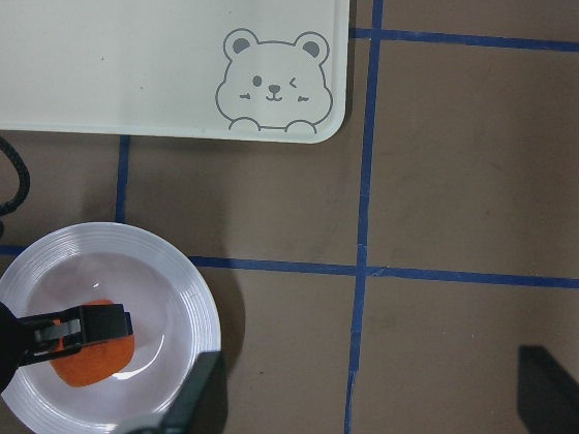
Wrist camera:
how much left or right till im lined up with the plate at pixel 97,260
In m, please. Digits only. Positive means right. -0.240
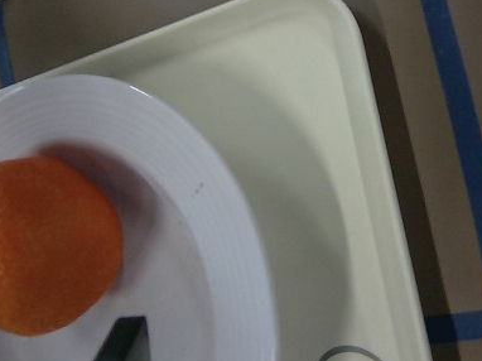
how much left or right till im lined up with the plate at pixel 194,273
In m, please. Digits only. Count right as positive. -0.052
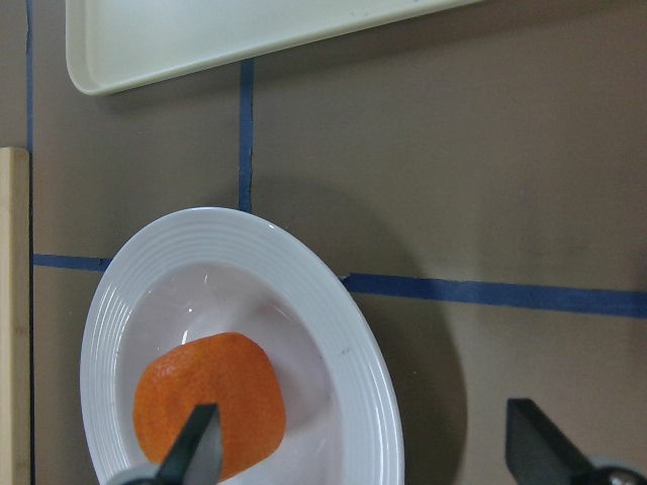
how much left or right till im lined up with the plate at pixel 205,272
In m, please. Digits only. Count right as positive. -0.079
